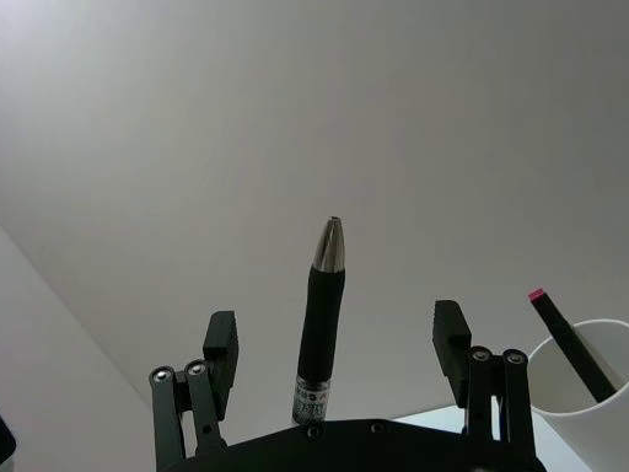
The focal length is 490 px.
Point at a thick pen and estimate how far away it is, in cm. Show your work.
Pixel: (328, 274)
Edge pixels: (304, 319), (337, 323)
Size in pixels = sqrt((337 - 304)**2 + (323 - 319)**2) = 33 px
Physical size ~ 1.0 cm
Depth = focal length * physical size / size in pixels = 490 * 1.0 / 33 = 14.8 cm
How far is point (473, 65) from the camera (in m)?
0.41
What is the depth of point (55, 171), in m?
0.71
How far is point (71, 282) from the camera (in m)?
0.84
